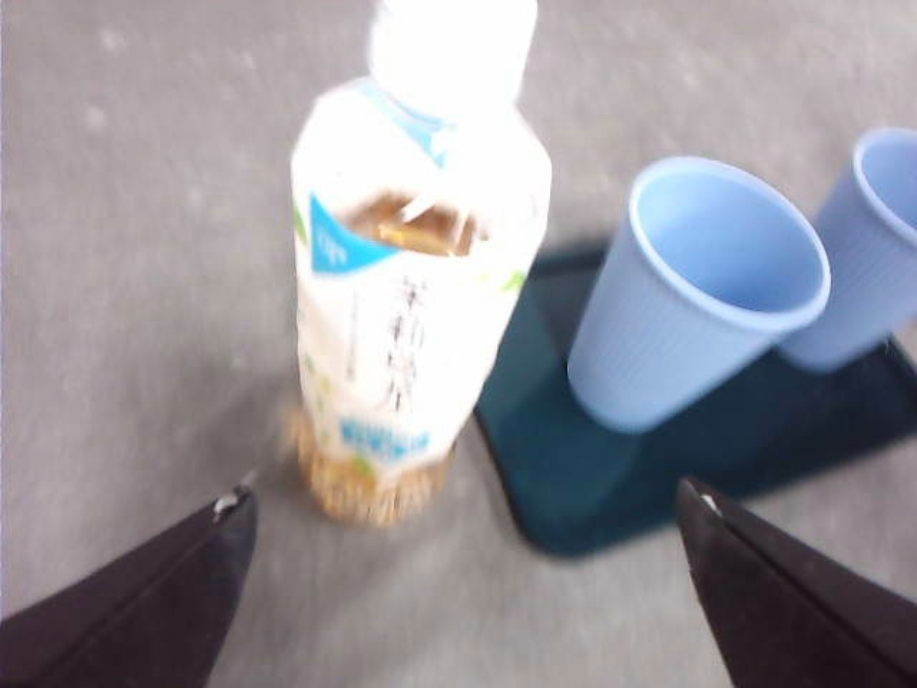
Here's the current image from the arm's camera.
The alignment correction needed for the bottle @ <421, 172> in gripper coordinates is 1.1 cm to the left and 5.7 cm up.
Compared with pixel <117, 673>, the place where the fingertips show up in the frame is higher.
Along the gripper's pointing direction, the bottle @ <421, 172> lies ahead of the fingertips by 3.6 cm.
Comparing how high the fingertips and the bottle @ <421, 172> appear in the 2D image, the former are lower.
